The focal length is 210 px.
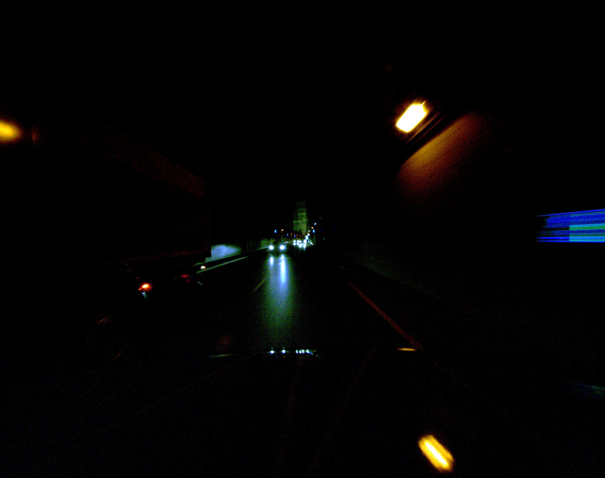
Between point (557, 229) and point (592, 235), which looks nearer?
point (592, 235)

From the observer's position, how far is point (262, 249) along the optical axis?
101 feet

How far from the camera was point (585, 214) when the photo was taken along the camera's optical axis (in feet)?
6.73

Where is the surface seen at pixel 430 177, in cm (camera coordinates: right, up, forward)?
(275, 139, 462)

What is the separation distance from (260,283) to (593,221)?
7674 mm

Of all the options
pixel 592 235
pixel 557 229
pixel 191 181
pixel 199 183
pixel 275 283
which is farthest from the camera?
pixel 275 283

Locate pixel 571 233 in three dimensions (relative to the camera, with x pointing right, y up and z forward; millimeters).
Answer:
(2708, 76, 2150)

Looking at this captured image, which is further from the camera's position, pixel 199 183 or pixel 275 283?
pixel 275 283

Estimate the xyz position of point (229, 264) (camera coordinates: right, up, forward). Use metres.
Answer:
(-5.08, -1.58, 14.46)

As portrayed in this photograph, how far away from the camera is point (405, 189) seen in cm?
573

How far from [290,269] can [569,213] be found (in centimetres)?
1020

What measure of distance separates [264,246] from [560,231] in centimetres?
3245

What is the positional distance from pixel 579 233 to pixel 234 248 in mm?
18830

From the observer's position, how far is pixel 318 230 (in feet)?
126

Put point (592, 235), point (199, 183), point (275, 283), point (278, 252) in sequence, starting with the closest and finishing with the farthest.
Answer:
point (592, 235)
point (199, 183)
point (275, 283)
point (278, 252)

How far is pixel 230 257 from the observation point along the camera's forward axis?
1767 cm

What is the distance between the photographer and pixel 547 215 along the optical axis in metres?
2.38

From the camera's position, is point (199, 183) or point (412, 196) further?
point (412, 196)

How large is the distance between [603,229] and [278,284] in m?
7.28

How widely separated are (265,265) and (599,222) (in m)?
12.8

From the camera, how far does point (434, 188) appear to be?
4.42 m

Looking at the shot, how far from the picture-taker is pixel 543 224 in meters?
2.41

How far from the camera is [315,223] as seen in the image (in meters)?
37.8
